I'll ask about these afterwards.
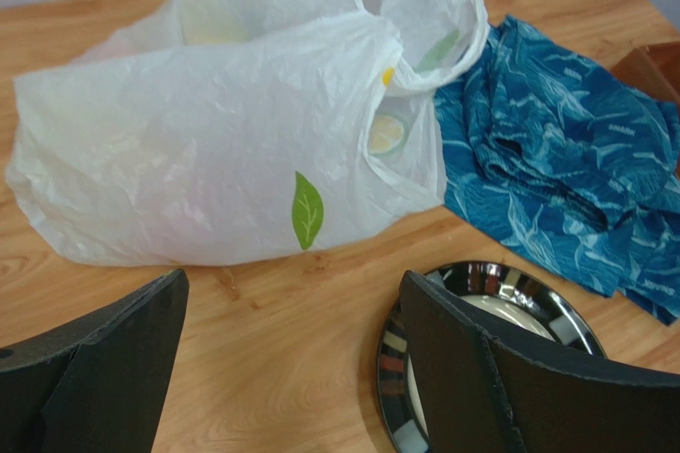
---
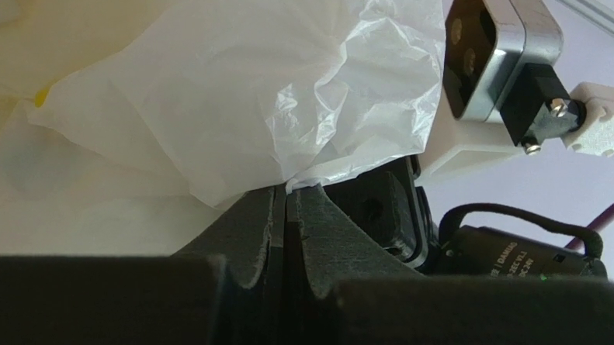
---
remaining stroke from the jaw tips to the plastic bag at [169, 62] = 0.6 centimetres.
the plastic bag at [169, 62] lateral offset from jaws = Left 2.9 centimetres.
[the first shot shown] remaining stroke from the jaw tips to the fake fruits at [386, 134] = 20.7 centimetres.
